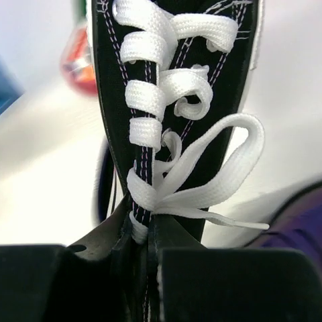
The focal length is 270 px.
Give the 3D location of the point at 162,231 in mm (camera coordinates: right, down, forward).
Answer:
(0, 23, 88)

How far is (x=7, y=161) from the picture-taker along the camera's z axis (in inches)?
15.66

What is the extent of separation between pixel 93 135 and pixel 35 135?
9.1 cm

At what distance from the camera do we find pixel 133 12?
0.106 metres

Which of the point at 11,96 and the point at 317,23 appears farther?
the point at 11,96

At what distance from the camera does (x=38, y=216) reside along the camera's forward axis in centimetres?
39.1

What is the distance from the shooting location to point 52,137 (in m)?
0.384

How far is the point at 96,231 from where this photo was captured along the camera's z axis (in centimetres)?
8.8

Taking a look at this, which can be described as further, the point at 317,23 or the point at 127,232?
the point at 317,23

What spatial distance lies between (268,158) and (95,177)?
0.233m

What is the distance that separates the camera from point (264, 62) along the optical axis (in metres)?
0.334

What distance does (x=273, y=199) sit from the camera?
0.335 m

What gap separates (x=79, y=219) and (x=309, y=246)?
0.288 metres

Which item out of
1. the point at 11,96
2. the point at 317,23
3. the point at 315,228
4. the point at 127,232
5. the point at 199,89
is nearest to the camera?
the point at 127,232

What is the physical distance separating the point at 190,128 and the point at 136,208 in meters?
0.053

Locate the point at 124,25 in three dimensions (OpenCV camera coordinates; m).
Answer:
(-0.015, -0.057, 0.111)

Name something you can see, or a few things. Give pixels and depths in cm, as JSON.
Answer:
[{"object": "black sneaker", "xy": [166, 87], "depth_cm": 11.8}]

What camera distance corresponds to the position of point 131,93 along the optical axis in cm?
10.7
